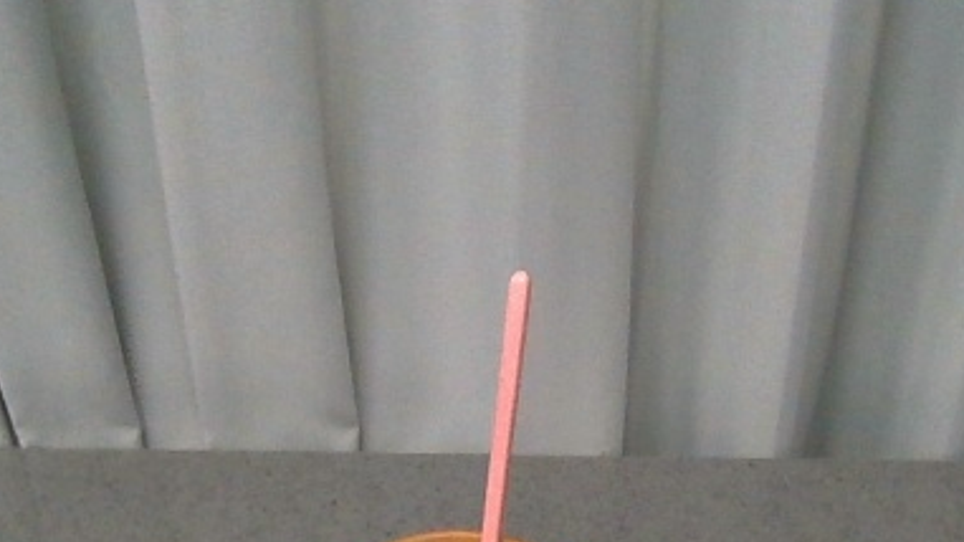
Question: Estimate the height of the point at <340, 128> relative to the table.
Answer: approximately 20.4 cm

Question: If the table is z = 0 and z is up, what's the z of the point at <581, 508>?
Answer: approximately 0.0 cm

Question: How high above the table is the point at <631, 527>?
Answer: approximately 0.0 cm

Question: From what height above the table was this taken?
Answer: approximately 35.5 cm

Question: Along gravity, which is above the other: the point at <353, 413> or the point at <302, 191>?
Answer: the point at <302, 191>

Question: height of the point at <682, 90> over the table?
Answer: approximately 22.2 cm

